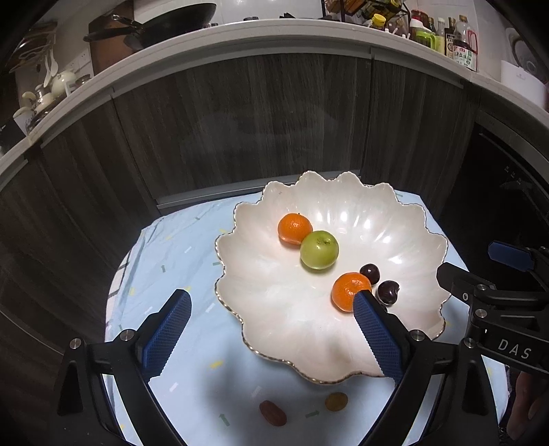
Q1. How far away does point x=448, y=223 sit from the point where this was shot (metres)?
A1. 0.603

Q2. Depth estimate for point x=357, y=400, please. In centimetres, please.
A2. 15.8

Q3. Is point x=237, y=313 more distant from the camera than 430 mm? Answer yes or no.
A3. no

